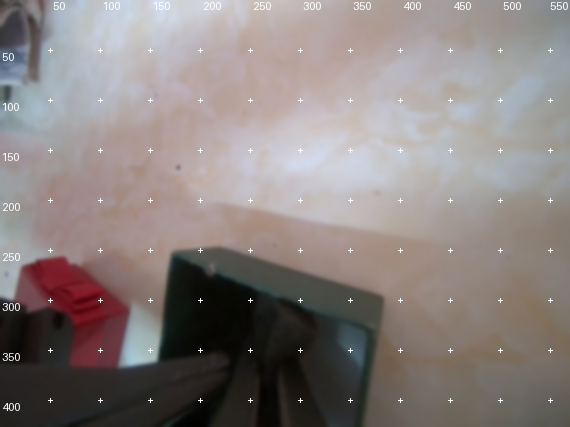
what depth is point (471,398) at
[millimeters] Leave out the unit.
83
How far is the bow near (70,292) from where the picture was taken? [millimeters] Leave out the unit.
134
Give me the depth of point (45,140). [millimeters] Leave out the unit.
224
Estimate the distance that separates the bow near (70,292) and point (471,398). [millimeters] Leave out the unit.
195
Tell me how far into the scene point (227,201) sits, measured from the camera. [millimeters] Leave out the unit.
125
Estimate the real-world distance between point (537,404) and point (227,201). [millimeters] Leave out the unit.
128
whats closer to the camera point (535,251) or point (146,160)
point (535,251)
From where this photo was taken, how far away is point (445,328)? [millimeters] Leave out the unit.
87
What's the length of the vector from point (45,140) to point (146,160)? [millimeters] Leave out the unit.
173
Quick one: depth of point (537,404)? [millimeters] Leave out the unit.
77
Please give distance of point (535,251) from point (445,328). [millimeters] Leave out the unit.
34
